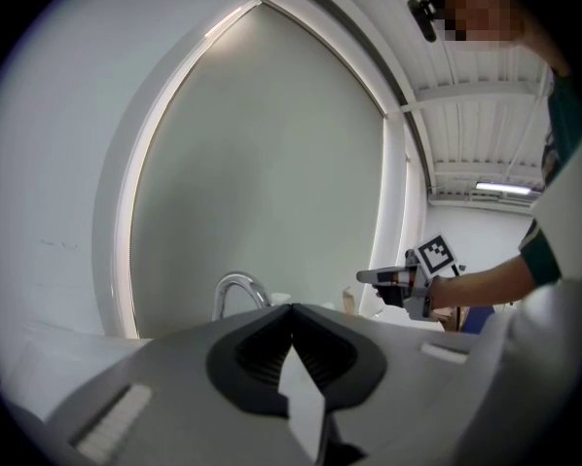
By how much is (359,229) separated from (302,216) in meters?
0.588

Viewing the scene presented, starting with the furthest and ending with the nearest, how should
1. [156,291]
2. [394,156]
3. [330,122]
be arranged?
[394,156] → [330,122] → [156,291]

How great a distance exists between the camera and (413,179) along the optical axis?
1878mm

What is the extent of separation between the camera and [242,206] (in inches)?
18.43

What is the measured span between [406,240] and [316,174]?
2.012 meters

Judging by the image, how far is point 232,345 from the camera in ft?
0.177

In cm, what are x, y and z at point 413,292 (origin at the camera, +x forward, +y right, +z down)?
(21.2, 22.2, 10.7)

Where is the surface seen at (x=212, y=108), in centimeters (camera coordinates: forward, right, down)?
(35.5, -25.0, -40.6)

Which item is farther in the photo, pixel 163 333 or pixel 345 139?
pixel 345 139

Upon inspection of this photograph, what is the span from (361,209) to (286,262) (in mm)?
730

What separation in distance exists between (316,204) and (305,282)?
1.261 ft

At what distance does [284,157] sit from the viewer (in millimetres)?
550

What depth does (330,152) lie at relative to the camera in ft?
2.387

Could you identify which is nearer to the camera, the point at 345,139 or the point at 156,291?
the point at 156,291

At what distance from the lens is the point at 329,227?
0.777 metres

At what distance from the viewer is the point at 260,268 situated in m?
0.531

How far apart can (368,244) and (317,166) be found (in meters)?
0.825

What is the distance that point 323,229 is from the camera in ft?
2.445

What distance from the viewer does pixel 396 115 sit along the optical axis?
47.20 inches

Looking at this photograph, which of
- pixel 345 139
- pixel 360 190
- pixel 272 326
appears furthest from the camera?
pixel 360 190

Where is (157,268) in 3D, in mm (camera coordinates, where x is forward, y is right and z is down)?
(317, -374, 98)

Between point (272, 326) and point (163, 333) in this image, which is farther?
point (163, 333)

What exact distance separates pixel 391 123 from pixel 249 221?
1.896 metres
